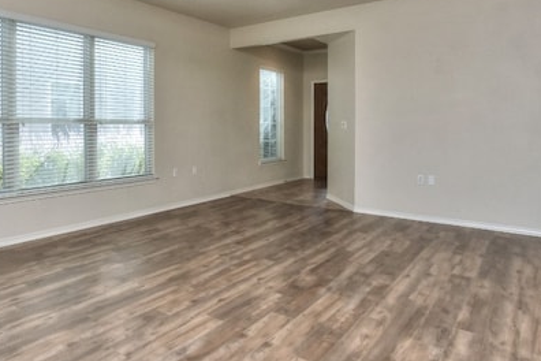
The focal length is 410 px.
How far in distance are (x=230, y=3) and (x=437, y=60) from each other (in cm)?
268

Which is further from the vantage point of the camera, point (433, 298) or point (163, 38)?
point (163, 38)

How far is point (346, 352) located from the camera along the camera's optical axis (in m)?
2.33

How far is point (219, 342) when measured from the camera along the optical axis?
92.2 inches

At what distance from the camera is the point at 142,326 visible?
248 centimetres

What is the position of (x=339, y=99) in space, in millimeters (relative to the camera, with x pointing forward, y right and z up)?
(6202, 997, 1226)

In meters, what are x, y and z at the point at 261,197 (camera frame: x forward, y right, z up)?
(6.76, -0.17, -0.26)

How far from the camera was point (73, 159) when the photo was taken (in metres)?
4.50

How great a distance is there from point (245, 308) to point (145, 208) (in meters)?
3.06

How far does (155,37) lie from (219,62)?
4.54ft

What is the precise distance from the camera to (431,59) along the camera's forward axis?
515cm

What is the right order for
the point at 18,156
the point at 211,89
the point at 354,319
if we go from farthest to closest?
the point at 211,89 > the point at 18,156 > the point at 354,319

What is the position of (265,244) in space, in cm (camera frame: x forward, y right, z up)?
(424, -7, -62)

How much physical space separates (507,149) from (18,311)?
4.95 metres

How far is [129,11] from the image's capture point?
4904 mm

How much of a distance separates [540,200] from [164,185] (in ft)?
14.5

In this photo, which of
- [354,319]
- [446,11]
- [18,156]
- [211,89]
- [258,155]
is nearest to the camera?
[354,319]

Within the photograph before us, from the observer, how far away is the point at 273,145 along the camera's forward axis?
8.14 metres

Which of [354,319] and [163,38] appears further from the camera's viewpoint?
[163,38]

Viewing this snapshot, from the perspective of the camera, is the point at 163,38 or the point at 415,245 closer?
the point at 415,245

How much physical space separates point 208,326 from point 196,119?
4.08 m

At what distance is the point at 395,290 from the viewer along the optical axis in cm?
319

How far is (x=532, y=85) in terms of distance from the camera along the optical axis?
15.4ft
